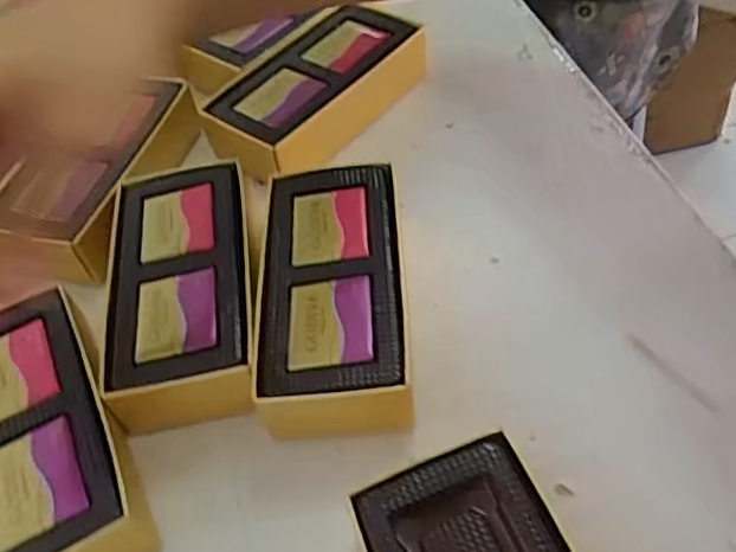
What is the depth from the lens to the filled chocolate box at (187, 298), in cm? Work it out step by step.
Edge pixels: (178, 169), (176, 427)
Real size across the line of sight ≈ 10.8 cm
Apparent size = √((178 − 176)² + (427 − 169)²) = 258 px
Focal length ≈ 720 px
Distance from the camera = focal length × real size / apparent size = 720 × 10.8 / 258 = 30.1 cm
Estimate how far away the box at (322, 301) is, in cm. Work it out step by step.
Edge pixels: (315, 170), (336, 435)
Real size across the line of sight ≈ 10.7 cm
Apparent size = √((336 − 315)² + (435 − 170)²) = 266 px
Distance from the camera = focal length × real size / apparent size = 720 × 10.7 / 266 = 29.0 cm
